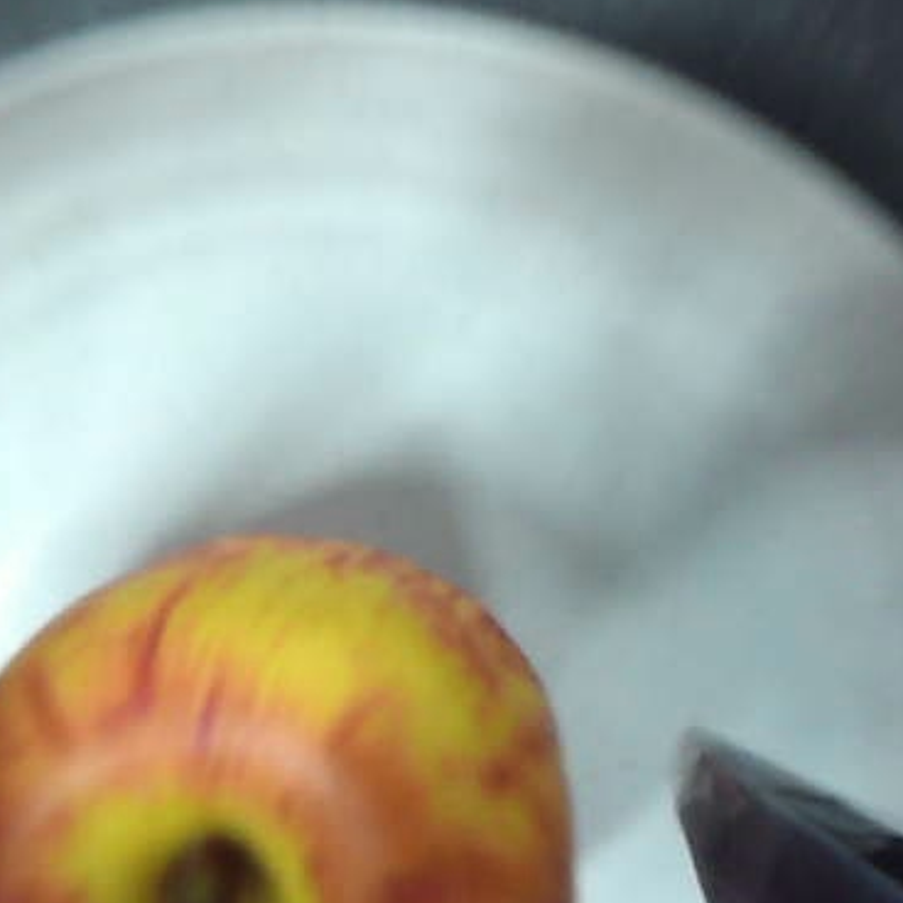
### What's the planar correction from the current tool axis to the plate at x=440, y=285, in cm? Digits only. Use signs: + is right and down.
+1.8, -5.2

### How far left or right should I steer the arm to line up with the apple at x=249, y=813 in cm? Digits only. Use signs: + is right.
-0.5

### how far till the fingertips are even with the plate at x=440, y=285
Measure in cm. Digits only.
3.4

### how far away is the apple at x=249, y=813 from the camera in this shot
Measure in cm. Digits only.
9.7

